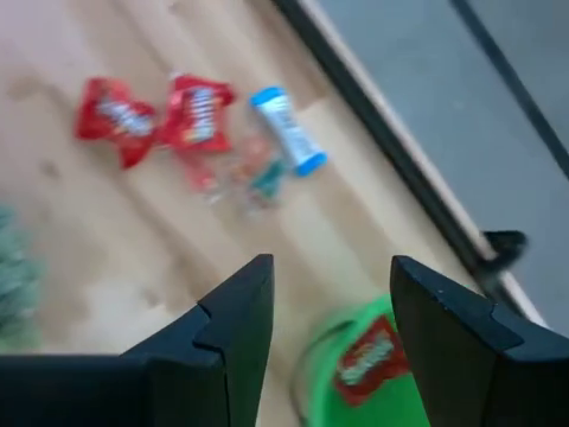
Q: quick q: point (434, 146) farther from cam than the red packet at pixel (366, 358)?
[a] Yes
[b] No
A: a
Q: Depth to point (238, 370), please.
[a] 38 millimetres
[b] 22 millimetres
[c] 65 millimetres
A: c
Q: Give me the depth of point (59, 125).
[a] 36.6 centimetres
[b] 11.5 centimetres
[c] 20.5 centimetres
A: a
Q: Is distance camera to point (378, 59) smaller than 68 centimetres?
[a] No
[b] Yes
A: a
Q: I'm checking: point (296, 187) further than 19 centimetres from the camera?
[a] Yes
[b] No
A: a
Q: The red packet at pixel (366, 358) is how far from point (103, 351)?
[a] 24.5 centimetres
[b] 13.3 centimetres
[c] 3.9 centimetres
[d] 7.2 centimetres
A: a
